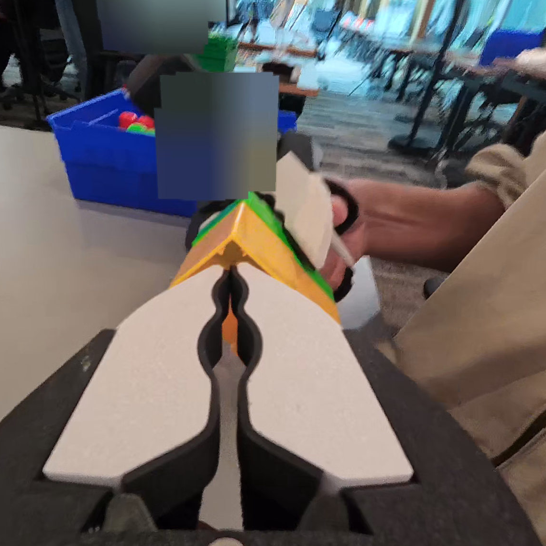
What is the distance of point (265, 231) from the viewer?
0.508 ft

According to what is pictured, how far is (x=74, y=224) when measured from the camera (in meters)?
0.439

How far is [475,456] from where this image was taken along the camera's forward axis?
0.069 meters

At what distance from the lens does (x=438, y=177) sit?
328.1cm

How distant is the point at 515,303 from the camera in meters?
0.295

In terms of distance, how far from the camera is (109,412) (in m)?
0.069

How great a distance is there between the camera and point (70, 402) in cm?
7.0

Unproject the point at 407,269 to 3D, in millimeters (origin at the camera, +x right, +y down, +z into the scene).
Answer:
(634, -3, 1963)

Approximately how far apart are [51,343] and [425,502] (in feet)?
0.987

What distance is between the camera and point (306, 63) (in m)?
2.316

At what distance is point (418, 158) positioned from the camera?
3705 millimetres

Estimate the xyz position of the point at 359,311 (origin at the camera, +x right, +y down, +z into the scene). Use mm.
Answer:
(81, 40, 389)

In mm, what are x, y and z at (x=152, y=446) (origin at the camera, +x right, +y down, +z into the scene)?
(-22, 31, 64)

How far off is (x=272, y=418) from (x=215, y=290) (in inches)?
1.91
